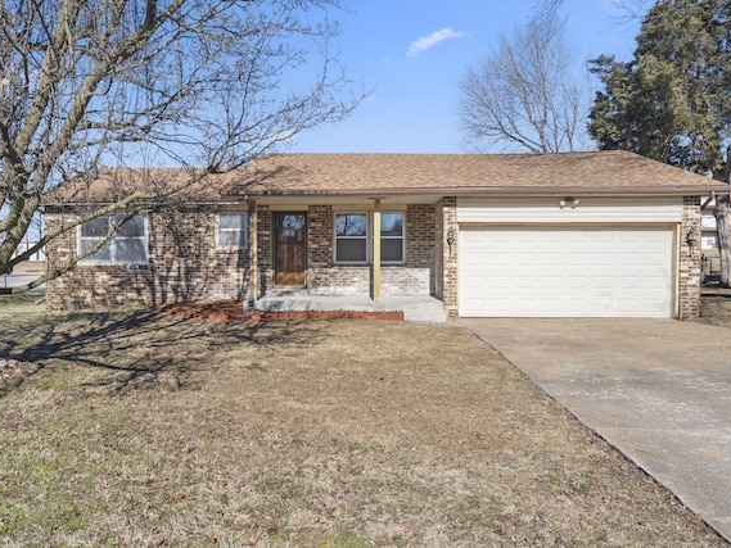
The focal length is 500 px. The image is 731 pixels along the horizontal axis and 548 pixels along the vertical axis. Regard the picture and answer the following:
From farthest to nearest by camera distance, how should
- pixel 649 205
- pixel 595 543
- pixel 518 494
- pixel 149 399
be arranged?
pixel 649 205, pixel 149 399, pixel 518 494, pixel 595 543

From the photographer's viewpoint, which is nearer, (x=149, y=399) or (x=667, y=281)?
(x=149, y=399)

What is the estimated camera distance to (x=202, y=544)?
105 inches

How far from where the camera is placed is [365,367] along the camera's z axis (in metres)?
6.67

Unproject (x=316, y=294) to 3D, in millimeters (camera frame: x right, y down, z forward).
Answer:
(-1280, 535, 13108)

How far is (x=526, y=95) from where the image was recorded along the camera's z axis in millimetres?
25811

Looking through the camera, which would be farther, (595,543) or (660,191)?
(660,191)

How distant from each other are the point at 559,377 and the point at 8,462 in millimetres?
5658

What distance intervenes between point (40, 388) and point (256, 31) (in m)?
4.92

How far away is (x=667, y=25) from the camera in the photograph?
15186 mm

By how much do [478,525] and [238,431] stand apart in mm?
2226

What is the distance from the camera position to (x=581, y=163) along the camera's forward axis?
13.4m

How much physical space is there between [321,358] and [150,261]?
8.05 meters

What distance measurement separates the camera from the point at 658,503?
3.15m

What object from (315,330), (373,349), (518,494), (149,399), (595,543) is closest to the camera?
(595,543)

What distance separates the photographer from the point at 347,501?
314 centimetres

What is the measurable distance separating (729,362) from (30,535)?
834 cm

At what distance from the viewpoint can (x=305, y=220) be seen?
43.5ft

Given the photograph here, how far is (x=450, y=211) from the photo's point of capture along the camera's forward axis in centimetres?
1133

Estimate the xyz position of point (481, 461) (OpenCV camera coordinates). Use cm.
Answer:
(86, 139, 376)

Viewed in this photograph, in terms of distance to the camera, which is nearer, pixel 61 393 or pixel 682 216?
pixel 61 393

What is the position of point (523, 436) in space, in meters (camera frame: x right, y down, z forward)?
(1.33, 1.37, 4.26)

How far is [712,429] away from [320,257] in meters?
9.81
